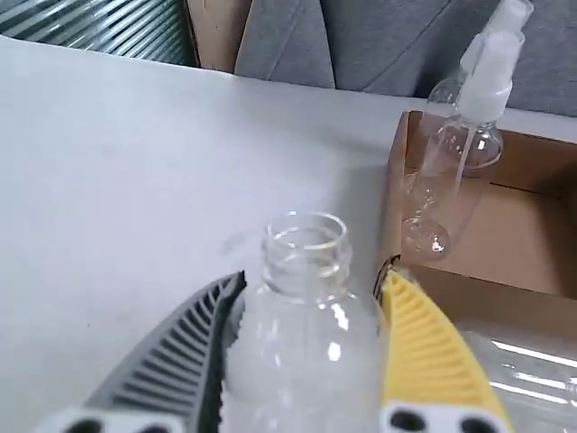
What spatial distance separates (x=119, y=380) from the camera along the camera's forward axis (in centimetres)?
8.3

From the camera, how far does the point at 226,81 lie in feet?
1.519

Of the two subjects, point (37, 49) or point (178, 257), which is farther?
point (37, 49)

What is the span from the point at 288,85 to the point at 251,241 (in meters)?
0.250

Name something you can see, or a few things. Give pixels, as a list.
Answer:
- upright clear bottle [306,248]

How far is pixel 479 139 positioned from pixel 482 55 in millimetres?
45

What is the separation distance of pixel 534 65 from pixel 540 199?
5.42 inches

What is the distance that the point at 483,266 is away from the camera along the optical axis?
0.916 ft

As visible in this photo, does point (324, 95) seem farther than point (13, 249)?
Yes

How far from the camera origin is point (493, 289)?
0.208 metres

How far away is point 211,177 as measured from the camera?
1.095 feet

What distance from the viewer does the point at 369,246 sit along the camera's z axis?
28.6 centimetres

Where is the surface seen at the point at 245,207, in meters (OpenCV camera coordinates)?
(-0.033, -0.009, 0.309)

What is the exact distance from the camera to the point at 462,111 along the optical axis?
0.708 feet

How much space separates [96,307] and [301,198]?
0.530ft

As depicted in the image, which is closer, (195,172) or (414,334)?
(414,334)

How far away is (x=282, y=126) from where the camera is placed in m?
0.400

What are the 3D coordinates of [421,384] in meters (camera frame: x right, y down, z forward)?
(0.028, 0.035, 0.086)
